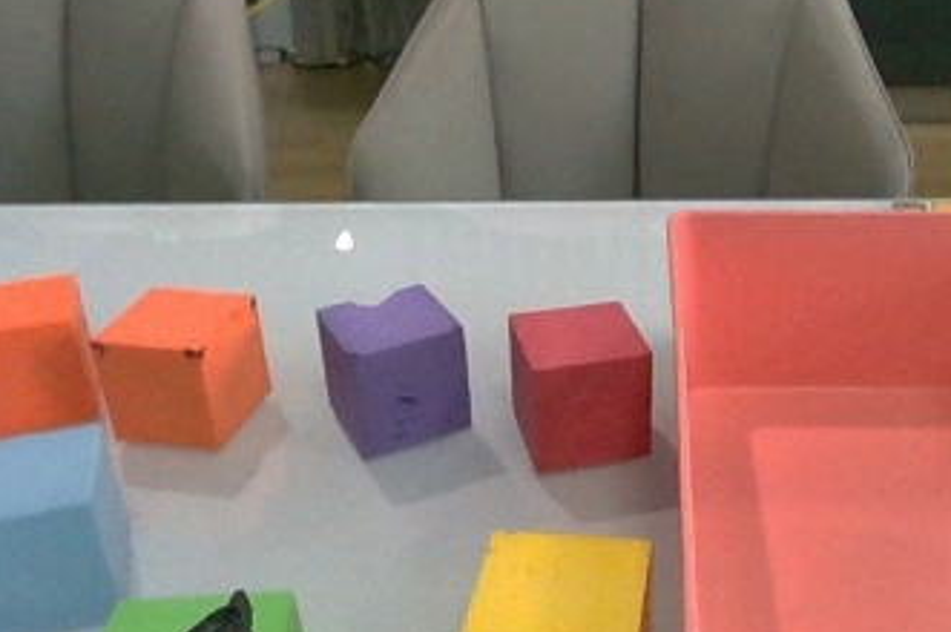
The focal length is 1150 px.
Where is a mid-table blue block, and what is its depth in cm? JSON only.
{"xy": [33, 509], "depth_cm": 44.3}
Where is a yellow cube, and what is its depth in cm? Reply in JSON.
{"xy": [558, 624], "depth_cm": 38.4}
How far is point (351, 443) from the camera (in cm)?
59.8
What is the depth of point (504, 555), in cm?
41.6
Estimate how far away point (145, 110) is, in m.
1.07
